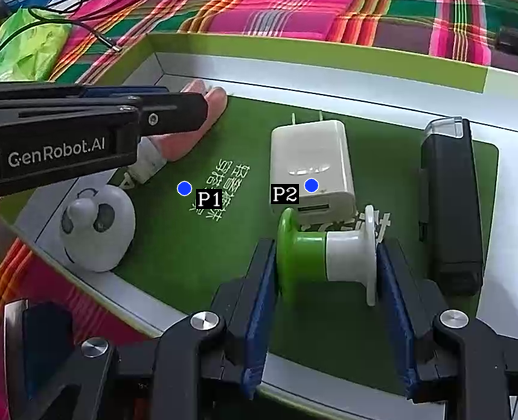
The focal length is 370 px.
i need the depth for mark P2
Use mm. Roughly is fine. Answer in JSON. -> {"answer_mm": 136}
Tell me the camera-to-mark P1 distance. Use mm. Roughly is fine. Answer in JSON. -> {"answer_mm": 179}
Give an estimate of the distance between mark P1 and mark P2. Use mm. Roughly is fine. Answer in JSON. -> {"answer_mm": 70}
